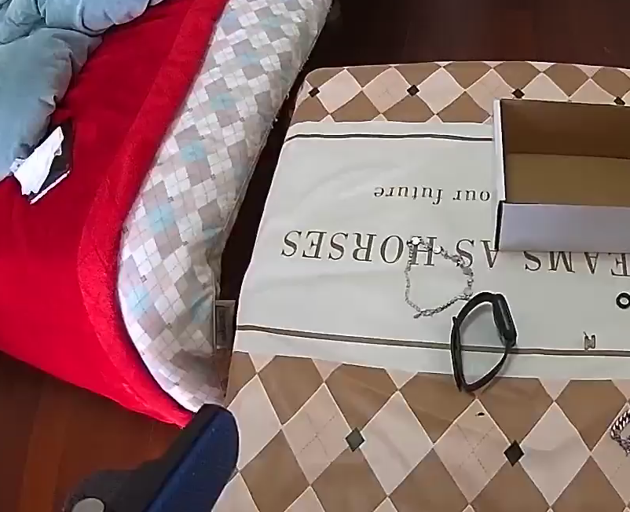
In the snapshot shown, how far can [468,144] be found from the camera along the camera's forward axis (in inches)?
18.66

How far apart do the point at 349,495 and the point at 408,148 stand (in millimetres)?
342

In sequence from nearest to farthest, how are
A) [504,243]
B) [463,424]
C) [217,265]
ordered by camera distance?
[463,424] < [504,243] < [217,265]

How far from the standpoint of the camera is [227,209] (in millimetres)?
561

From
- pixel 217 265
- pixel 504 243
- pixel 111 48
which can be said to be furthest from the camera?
pixel 111 48

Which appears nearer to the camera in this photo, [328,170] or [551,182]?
[551,182]

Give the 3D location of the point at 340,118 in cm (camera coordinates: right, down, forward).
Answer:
(2.5, -15.7, 54.0)

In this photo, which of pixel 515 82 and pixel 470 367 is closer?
pixel 470 367

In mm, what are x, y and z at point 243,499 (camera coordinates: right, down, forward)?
(-67, 192, 352)

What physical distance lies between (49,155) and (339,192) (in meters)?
0.38

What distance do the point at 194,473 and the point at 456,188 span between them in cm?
41.0

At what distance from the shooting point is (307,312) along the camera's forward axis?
423mm

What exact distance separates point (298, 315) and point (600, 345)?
25.9 centimetres

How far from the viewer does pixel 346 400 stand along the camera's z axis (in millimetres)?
373

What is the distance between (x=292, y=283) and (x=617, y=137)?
0.35 m

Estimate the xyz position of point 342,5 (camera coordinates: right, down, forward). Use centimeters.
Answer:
(5.6, -86.6, 151.6)

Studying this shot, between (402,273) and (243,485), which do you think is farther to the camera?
(402,273)

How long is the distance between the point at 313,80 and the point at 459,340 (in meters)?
0.39

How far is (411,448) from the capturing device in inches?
13.39

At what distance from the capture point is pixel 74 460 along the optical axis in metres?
0.91

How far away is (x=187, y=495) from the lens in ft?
0.28

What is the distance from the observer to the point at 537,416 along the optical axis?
0.32 meters

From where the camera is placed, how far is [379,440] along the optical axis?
0.35 m
